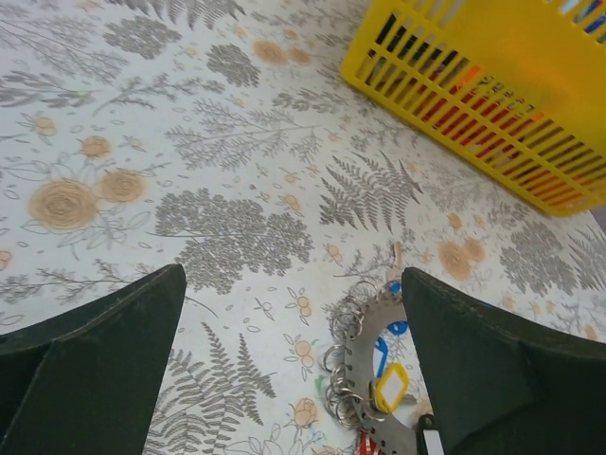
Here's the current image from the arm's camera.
### what's the side-to-side gap from the fingers to the yellow basket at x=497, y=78
Report lengths in cm. A rough figure will do. Positive means right.
21

### Give the depth of the yellow basket relative to the camera. Report lengths in cm. A rough figure will do.
39

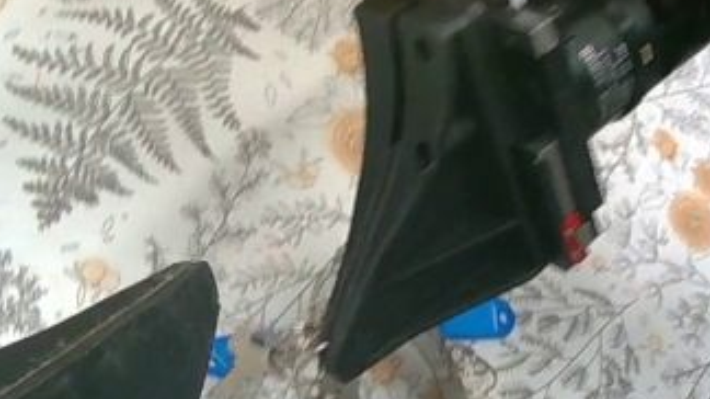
### what's the side-to-side gap from the fingers to the blue key at x=491, y=327
Report lengths in cm. A rough figure will do. Count right as positive.
1

### Give the depth of the blue key at x=491, y=327 relative to the camera. Report lengths in cm. A rough figure will do.
42

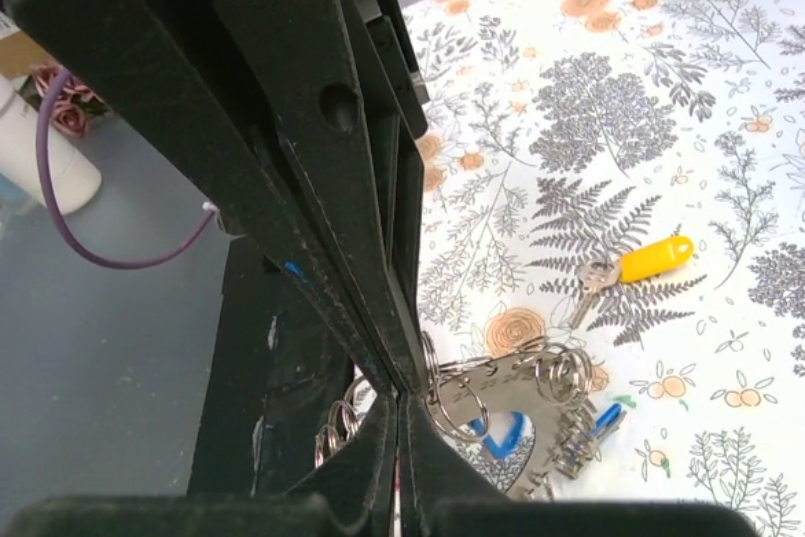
### what's the side-to-side gap from the fingers to the yellow key
Report lengths in cm. A rough figure will do. Use signs: + is right.
15

### Give the depth of the yellow key relative to the camera. Report lengths in cm. A rough figure will do.
33

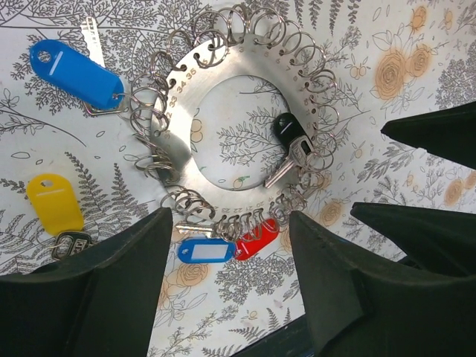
### what's the side-to-side gap from the fingers to the small blue tag at x=68, y=70
Report lengths in cm. A rough figure will do. Count right as positive.
-9

### Give the depth of the small blue tag at x=68, y=70 relative to the camera. Report lengths in cm. A rough figure will do.
16

